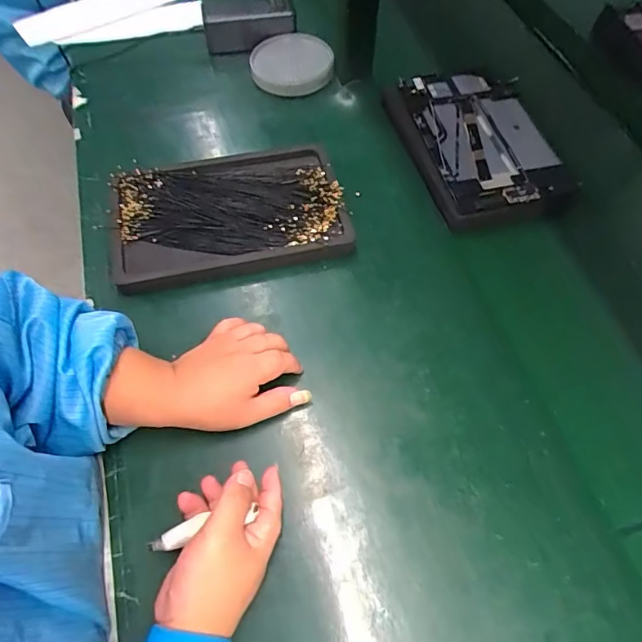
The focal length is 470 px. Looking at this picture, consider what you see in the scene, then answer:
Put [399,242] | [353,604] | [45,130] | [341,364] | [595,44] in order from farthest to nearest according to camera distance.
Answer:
[45,130] → [595,44] → [399,242] → [341,364] → [353,604]

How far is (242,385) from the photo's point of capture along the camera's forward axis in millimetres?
384

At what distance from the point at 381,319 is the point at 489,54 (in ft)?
1.270

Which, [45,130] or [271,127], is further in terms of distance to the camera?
[45,130]

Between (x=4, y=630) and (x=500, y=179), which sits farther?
(x=500, y=179)

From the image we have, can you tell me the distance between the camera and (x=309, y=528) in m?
0.368

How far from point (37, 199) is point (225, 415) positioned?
1.658 meters

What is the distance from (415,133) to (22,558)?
0.534 metres

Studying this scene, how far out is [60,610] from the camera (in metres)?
0.285

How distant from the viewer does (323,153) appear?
1.795ft

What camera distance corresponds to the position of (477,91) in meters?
0.587

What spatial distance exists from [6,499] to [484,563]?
0.326 m

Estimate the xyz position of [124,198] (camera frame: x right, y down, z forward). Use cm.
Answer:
(-21.3, -13.3, 50.7)

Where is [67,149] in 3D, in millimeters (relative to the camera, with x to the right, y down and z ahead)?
(-759, -515, 1398)

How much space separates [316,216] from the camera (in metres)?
0.499

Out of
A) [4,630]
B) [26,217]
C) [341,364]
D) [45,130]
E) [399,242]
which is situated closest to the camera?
[4,630]

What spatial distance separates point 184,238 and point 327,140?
0.217 metres

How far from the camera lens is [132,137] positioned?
2.127ft

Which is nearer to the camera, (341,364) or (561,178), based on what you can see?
(341,364)

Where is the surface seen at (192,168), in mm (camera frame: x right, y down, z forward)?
(-147, -174, 534)

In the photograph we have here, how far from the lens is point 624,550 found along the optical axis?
0.365m

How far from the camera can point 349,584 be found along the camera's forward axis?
0.351m

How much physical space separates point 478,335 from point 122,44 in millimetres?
579
